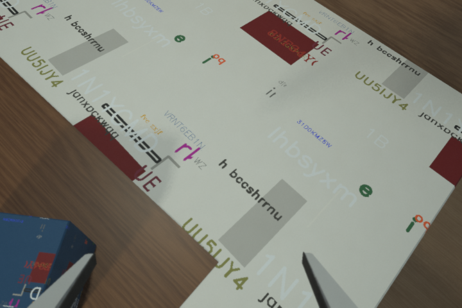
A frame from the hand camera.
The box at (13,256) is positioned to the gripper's left.
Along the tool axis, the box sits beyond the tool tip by 2.9 cm.
